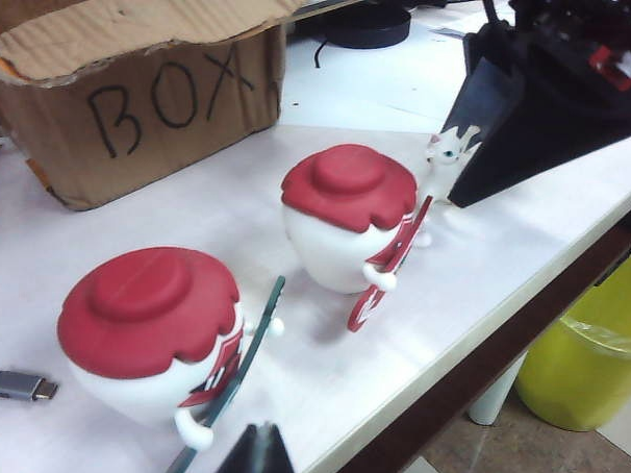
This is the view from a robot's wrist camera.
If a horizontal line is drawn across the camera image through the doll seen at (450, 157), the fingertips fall below it.
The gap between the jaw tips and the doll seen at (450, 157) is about 22.6 cm.
